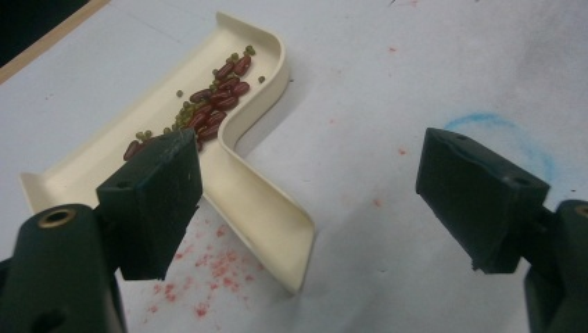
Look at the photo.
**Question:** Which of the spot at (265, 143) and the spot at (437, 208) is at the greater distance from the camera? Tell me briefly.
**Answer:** Looks like the spot at (265, 143).

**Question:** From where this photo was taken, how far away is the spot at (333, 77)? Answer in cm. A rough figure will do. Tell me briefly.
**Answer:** 18 centimetres or so.

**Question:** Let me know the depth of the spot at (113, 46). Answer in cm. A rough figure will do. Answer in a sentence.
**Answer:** The camera is 28 centimetres from the spot at (113, 46).

